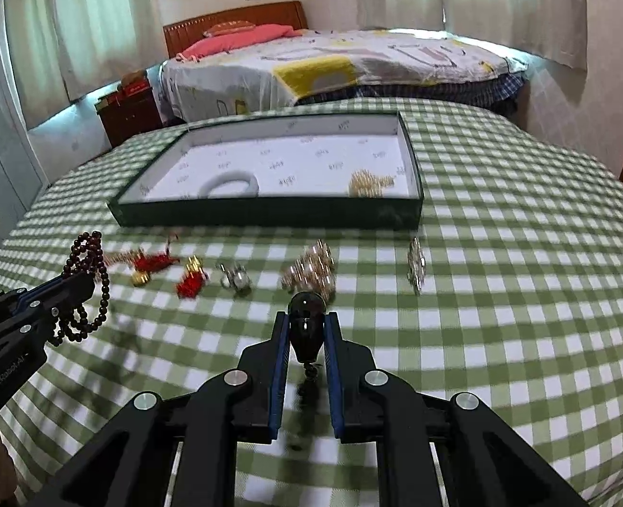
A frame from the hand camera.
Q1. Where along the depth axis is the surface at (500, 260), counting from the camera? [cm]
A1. Approximately 20.7cm.

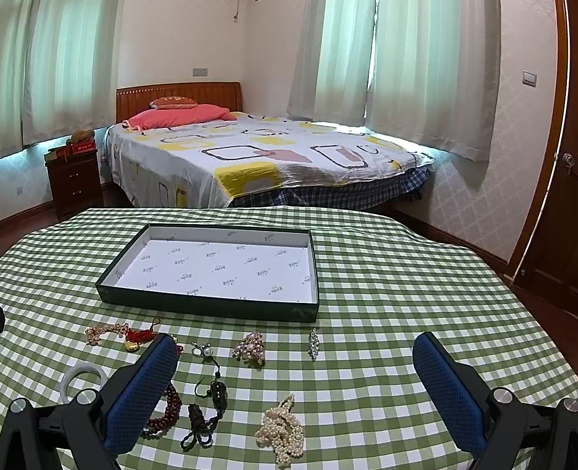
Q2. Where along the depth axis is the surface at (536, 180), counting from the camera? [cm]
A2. Approximately 116.5cm.

